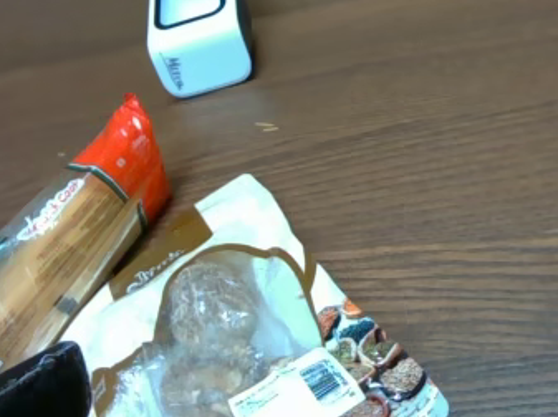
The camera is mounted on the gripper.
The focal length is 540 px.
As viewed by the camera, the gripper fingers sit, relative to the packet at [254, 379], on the right.
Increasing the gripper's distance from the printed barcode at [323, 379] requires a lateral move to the right.
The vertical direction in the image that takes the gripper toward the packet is down.
